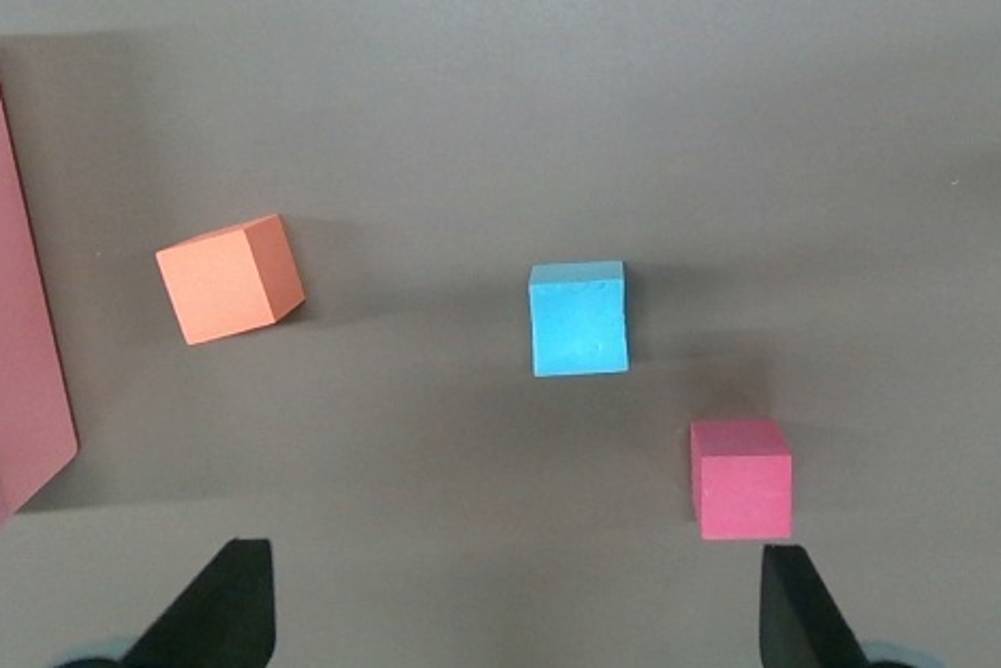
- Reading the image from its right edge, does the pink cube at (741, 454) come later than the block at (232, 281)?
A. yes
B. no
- B
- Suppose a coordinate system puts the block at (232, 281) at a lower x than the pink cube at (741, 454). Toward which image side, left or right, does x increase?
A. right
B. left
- A
